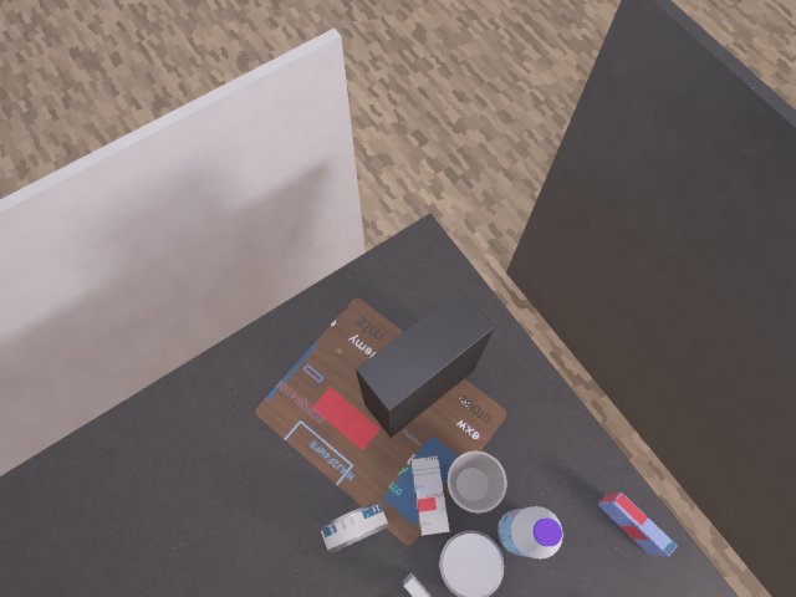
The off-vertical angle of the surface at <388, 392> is 90°.
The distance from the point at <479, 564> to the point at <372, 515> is 16 cm.
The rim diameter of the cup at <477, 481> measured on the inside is 7 cm.
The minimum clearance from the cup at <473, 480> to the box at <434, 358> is 8 cm.
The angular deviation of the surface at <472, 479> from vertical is 90°.
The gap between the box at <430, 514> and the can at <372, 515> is 4 cm.
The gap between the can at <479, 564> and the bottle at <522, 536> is 1 cm.
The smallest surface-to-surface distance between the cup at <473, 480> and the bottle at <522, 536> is 2 cm.
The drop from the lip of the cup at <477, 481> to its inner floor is 5 cm.
